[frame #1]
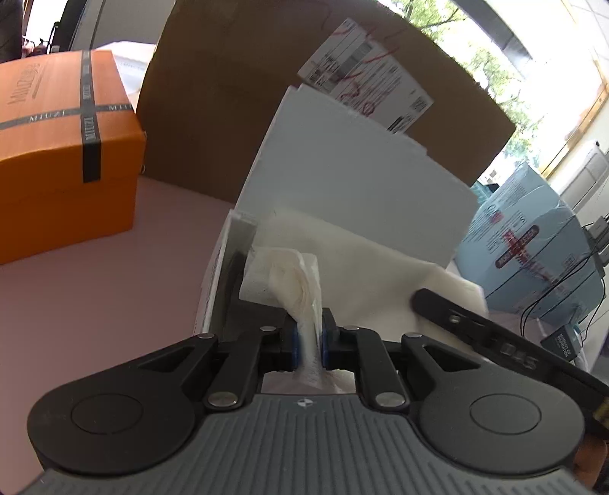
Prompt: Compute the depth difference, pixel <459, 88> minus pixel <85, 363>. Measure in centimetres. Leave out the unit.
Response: 8.9

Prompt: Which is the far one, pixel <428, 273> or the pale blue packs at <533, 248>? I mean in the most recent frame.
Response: pale blue packs at <533, 248>

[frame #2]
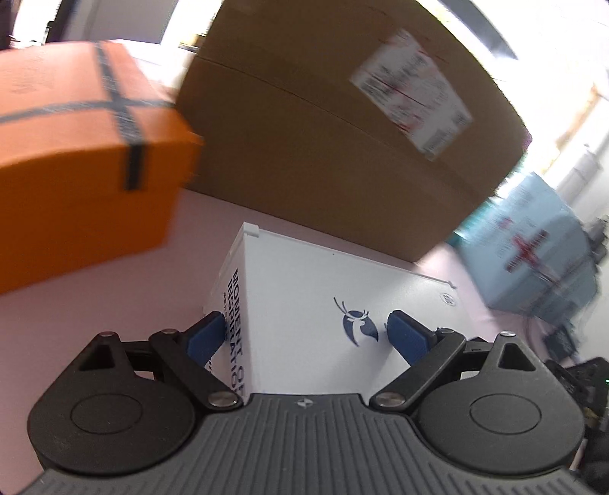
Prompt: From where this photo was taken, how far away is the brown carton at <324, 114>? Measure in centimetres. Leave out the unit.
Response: 24.2

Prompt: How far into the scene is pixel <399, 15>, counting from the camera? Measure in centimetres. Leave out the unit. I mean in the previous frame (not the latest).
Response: 18.7

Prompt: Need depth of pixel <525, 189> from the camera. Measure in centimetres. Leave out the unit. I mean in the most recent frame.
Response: 46.3

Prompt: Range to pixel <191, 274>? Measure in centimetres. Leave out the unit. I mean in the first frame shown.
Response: 25.3

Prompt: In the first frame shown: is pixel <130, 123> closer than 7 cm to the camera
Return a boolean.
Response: False

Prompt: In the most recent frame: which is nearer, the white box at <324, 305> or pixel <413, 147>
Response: white box at <324, 305>

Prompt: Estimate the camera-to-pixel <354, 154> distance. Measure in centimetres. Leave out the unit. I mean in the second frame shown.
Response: 27.7

